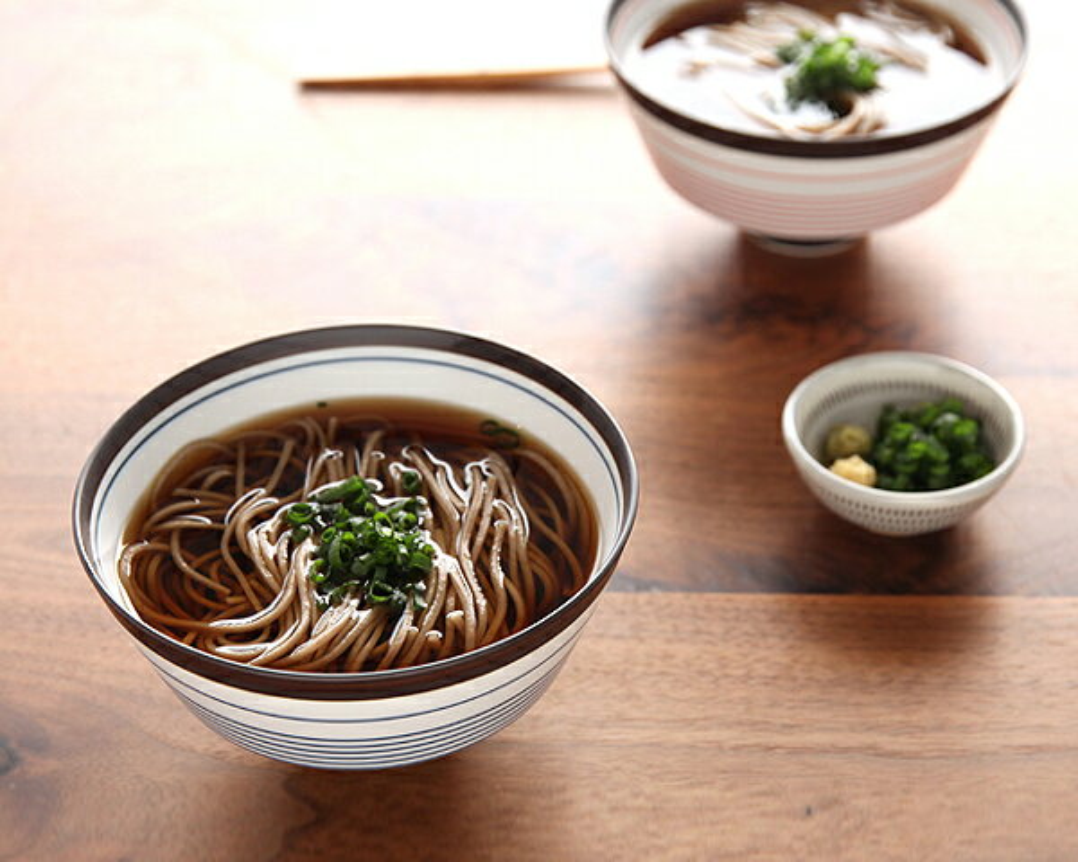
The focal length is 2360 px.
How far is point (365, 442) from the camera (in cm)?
74.5
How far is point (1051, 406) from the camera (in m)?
0.841
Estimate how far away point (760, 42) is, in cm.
94.5
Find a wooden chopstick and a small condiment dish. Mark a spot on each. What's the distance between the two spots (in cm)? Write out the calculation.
Wooden chopstick: pixel (451, 79), depth: about 103.8 cm
Small condiment dish: pixel (865, 406), depth: about 82.2 cm
Offset across the image: about 21.1 cm
Depth offset = 103.8 - 82.2 = 21.6 cm
Straight-line distance = sqrt(offset across the image^2 + depth offset^2) = sqrt(21.1^2 + 21.6^2) = 30.2 cm
